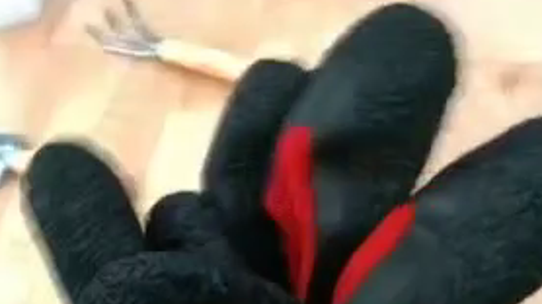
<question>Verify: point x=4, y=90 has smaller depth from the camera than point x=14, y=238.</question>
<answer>no</answer>
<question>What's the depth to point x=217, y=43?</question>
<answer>approximately 46.4 cm</answer>
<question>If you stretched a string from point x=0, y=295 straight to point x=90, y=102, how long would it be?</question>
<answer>approximately 15.9 cm</answer>
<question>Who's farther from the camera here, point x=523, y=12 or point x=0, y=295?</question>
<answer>point x=523, y=12</answer>
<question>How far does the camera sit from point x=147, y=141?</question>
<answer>approximately 41.5 cm</answer>
